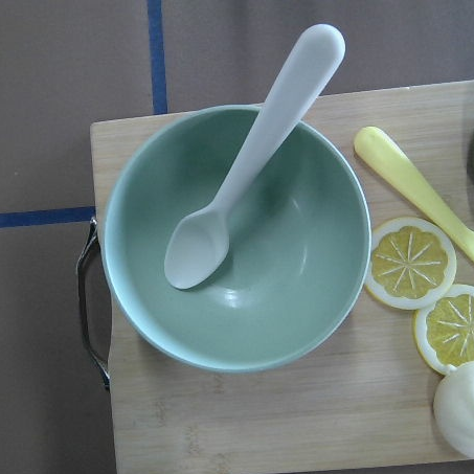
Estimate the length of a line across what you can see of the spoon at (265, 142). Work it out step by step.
True size ≈ 16.0 cm
Endpoints: (173, 284), (338, 30)
Size in the image = √((338 − 173)² + (284 − 30)²) = 303 px
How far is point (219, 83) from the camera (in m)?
0.336
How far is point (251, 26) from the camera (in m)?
0.336
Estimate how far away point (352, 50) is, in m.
0.331
